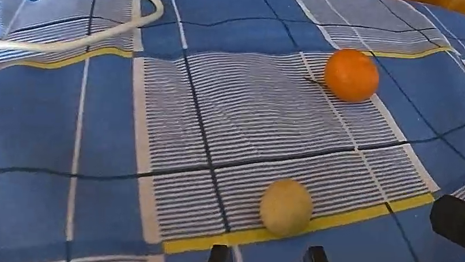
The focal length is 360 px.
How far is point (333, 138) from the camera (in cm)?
22.8
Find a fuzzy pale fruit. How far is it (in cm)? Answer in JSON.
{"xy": [286, 207], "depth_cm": 16.7}
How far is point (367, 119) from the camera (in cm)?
24.6
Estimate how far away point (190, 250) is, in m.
0.160
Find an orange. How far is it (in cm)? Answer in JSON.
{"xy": [350, 74], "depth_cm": 23.8}
